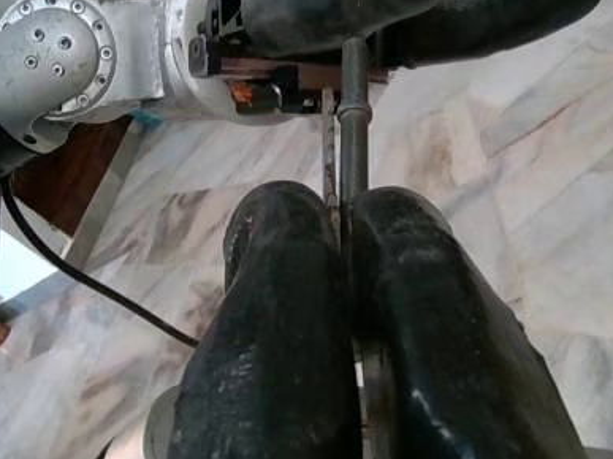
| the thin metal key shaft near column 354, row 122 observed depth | 12.0 cm |
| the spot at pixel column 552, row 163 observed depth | 101.4 cm |
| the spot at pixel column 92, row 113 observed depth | 27.5 cm |
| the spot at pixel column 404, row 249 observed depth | 7.2 cm |
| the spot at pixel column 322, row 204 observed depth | 9.0 cm |
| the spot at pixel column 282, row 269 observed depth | 6.7 cm |
